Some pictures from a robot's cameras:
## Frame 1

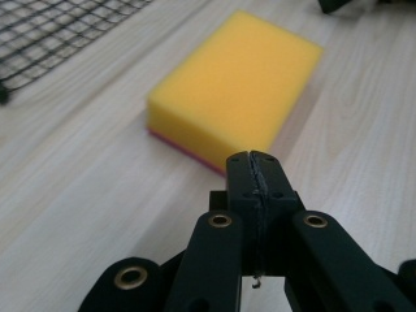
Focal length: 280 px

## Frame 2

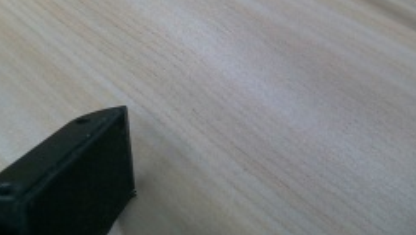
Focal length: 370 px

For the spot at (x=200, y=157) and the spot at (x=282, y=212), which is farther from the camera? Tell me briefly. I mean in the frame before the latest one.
The spot at (x=200, y=157) is deeper.
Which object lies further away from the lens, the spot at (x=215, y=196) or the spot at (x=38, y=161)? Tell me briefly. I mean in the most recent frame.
That would be the spot at (x=215, y=196).
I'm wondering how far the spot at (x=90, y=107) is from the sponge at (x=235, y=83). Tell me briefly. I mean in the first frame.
The distance is about 9.2 cm.
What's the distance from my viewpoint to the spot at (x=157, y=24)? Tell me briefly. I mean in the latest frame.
Roughly 12.7 cm.
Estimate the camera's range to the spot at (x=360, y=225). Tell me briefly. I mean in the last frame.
Depth: 9.1 cm.
